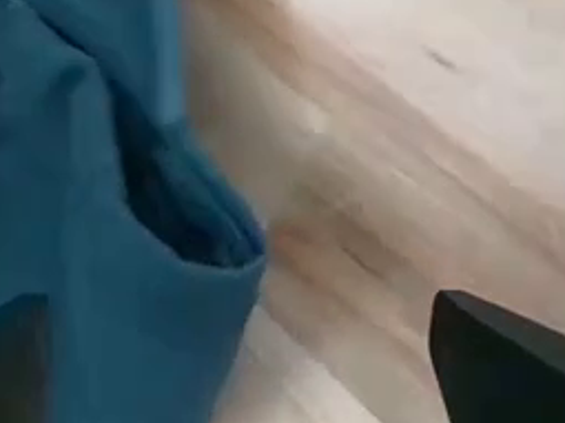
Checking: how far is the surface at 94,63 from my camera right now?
14.9 cm

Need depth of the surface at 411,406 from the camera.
14.3 cm

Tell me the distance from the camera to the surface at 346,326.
14.9 cm

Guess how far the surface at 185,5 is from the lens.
16.6 cm

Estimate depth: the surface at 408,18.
13.8 cm

